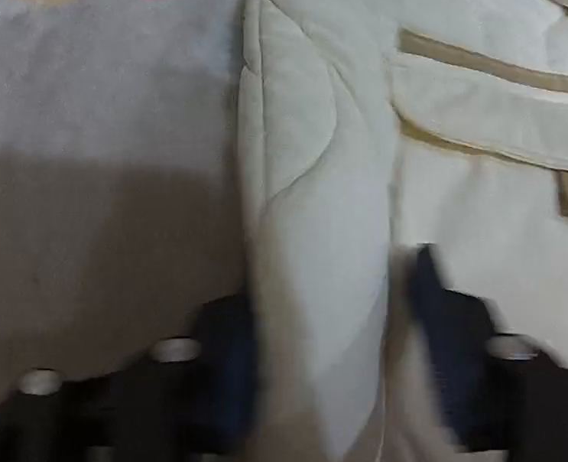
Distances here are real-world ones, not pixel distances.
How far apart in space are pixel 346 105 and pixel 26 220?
0.094 m

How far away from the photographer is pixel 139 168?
0.128m

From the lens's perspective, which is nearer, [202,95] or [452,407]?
[452,407]

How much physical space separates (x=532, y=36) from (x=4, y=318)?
208 mm

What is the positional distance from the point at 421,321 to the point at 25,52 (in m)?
0.139

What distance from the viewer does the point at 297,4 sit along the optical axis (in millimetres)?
131

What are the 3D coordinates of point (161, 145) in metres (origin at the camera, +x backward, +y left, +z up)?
(-0.131, 0.036, 0.024)

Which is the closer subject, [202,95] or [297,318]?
[297,318]

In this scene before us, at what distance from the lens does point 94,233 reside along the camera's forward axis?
12.1 cm

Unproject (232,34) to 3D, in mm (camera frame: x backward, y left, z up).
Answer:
(-146, 18, 65)

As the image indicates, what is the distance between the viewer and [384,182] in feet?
0.379

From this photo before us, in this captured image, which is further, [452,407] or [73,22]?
[73,22]

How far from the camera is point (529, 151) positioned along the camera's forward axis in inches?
5.22

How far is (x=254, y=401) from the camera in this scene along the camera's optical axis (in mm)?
94

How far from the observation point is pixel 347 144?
0.376ft

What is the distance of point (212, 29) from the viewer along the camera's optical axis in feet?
0.478

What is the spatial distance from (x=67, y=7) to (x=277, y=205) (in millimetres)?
104
